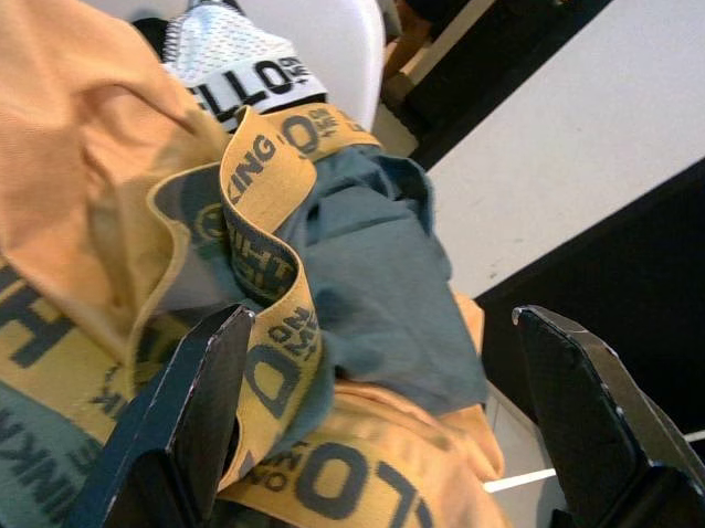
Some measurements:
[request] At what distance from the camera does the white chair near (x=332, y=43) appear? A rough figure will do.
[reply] 37 centimetres
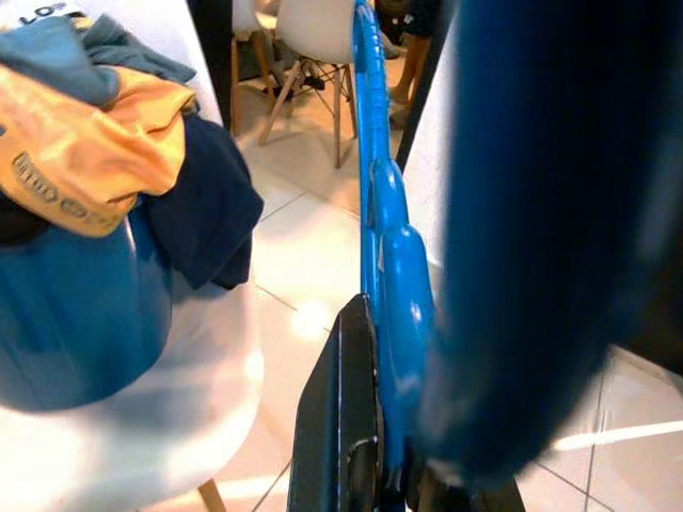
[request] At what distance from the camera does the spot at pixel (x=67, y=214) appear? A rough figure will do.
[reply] 26 centimetres
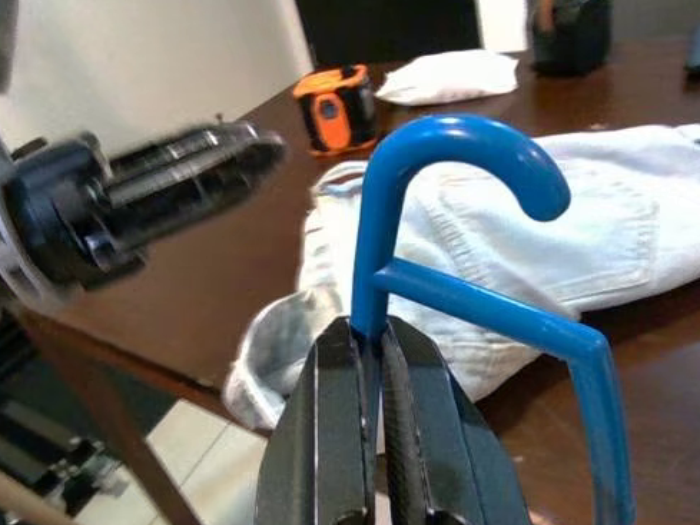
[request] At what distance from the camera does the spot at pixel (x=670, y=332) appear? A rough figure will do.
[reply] 31 centimetres
